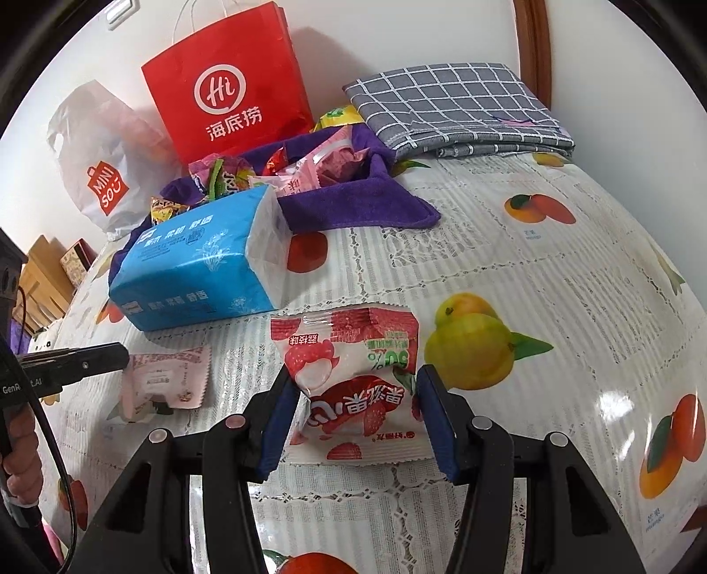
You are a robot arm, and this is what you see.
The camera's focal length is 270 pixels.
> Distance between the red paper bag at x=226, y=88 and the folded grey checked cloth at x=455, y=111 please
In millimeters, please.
341 mm
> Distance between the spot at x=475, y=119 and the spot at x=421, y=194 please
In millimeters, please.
200 mm
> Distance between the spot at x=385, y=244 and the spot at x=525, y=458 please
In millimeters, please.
175 mm
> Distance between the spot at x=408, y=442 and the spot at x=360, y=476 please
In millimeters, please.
29 mm
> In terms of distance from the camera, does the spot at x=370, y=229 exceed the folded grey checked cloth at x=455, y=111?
no
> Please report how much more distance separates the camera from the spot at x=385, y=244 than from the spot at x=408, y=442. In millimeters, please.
96 mm
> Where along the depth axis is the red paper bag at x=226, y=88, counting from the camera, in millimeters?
269 mm
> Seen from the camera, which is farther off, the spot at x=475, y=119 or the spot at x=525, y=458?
the spot at x=475, y=119
